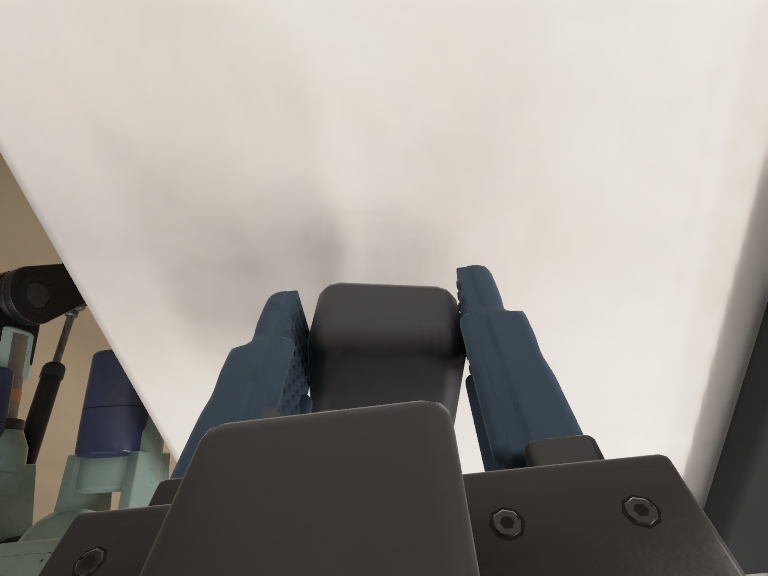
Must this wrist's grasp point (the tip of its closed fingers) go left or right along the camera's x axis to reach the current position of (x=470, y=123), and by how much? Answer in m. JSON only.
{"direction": "right", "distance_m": 0.034}

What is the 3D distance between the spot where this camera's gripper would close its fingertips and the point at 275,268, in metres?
0.074

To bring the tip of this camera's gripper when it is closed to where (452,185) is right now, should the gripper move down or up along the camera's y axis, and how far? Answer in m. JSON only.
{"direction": "up", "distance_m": 0.051}

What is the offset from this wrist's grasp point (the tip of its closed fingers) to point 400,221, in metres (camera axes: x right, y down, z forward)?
(0.008, -0.038, 0.041)

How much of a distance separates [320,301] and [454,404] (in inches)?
2.18

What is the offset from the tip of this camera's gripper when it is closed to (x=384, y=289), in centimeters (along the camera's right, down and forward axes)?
(0.1, -0.8, -0.2)

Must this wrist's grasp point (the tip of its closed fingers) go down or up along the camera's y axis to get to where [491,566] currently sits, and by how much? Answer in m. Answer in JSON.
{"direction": "down", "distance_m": 0.027}

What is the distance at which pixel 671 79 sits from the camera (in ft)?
0.560

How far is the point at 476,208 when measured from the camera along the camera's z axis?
19.6cm

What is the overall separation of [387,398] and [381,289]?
1.44 inches

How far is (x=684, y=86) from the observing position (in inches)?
6.76

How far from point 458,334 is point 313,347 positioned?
0.044 m

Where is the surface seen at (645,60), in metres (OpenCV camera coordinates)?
(0.096, -0.083, 0.167)

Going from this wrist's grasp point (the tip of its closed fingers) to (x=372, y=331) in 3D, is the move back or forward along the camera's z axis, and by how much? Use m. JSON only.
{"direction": "back", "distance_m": 0.022}

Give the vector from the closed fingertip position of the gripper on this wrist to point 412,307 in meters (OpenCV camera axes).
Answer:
(0.010, -0.002, -0.011)

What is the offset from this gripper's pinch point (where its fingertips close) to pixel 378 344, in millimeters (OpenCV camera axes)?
(-1, 8, -23)

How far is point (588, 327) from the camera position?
22.7 cm

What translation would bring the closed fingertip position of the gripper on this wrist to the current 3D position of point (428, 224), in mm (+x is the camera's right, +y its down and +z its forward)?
(20, -36, 42)

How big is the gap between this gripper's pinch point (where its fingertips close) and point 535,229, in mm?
87

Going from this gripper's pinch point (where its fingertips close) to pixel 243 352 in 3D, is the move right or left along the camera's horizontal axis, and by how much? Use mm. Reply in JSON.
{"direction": "left", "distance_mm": 38}
